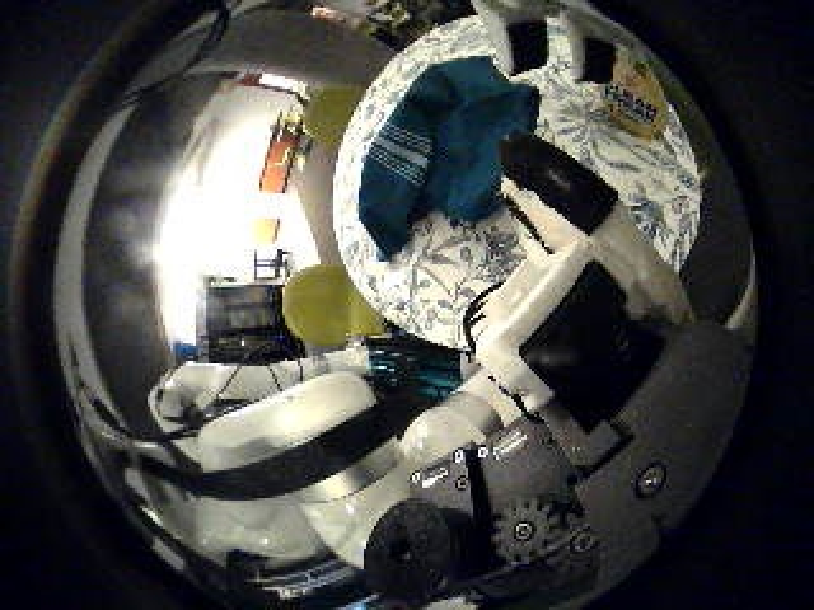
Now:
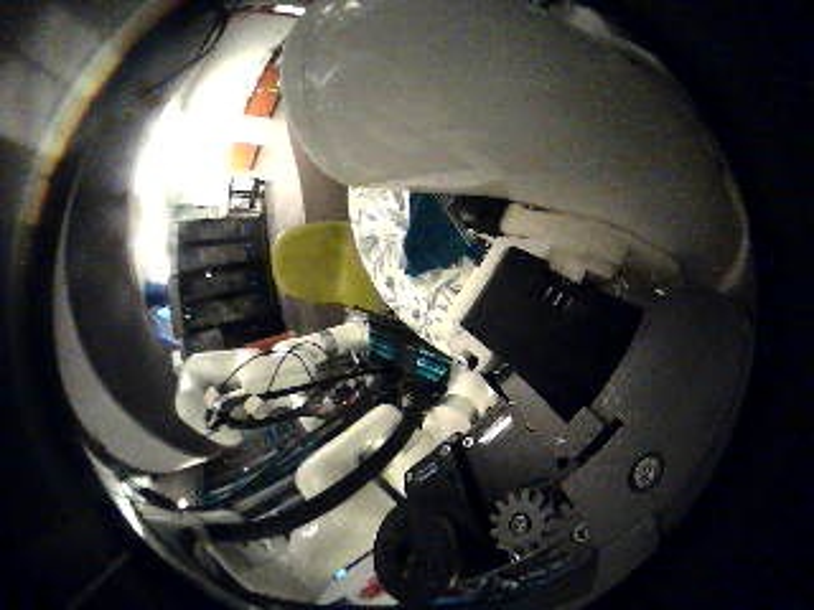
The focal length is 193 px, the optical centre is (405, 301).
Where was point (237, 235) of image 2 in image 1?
[263, 300]
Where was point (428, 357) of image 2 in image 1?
[435, 368]
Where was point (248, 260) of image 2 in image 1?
[274, 323]
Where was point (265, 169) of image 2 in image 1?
[286, 240]
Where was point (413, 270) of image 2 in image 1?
[384, 251]
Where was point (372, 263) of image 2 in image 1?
[357, 270]
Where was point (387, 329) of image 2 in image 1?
[387, 346]
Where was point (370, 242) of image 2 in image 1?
[353, 251]
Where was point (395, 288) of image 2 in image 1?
[379, 287]
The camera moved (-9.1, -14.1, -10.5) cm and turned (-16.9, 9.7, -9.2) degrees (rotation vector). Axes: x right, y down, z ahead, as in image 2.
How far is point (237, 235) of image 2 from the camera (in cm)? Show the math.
Match in image 1: (263, 300)
Lens distortion: too large to triangulate
Depth ≈ 256.0 cm
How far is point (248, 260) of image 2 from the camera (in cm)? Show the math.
Match in image 1: (274, 323)
Lens distortion: too large to triangulate
Depth ≈ 277.0 cm
